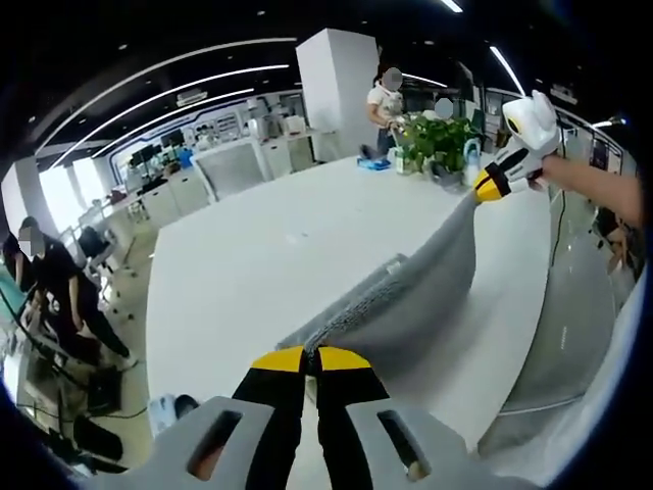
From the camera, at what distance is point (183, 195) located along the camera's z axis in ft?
6.90

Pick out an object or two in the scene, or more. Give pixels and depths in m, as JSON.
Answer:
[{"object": "white table", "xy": [254, 254], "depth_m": 0.556}]

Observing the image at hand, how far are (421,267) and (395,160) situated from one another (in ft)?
3.38

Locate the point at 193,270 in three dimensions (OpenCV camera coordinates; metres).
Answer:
(-0.356, 0.062, 0.540)

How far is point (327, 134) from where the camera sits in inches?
132.29

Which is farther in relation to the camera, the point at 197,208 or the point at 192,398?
the point at 197,208

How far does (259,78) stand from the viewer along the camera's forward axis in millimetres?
4690

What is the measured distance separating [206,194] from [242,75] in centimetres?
488.4

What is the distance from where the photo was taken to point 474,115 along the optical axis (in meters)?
1.28

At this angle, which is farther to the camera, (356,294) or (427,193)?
(427,193)

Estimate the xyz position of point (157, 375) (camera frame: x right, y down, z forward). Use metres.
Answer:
(-0.311, 0.245, 0.275)

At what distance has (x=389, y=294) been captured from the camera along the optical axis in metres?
0.14

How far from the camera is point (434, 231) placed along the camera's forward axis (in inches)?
20.82

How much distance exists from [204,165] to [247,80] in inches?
228.34

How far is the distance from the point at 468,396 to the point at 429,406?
2.58 inches

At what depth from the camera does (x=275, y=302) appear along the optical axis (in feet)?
1.35

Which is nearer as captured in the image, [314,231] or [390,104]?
[314,231]

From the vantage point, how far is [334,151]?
3.41m
